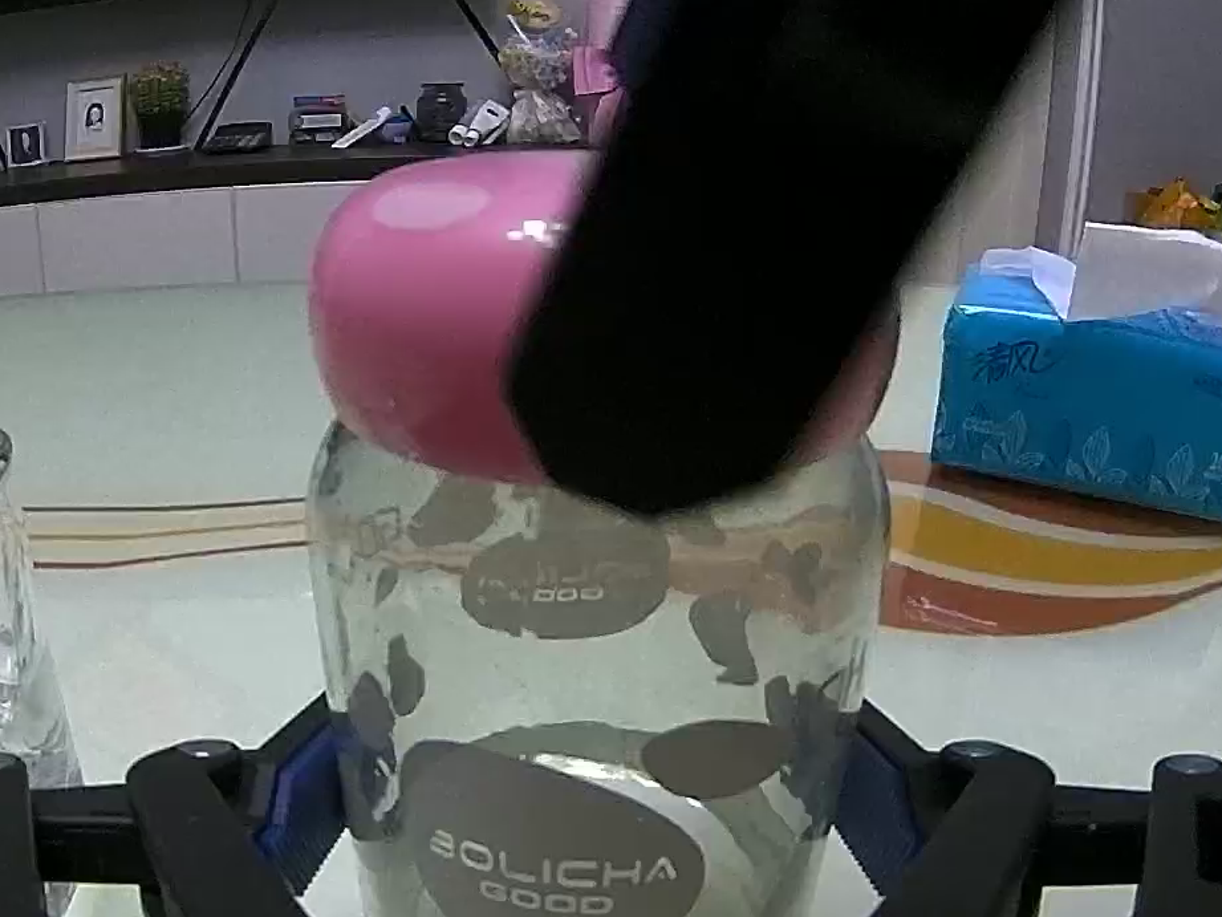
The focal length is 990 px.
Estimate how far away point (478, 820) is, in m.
0.093
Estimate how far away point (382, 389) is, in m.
0.079
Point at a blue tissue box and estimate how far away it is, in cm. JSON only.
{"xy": [1154, 409], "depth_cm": 28.7}
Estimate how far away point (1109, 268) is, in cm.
28.5
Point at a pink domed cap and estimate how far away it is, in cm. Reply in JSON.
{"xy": [425, 271], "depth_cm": 7.4}
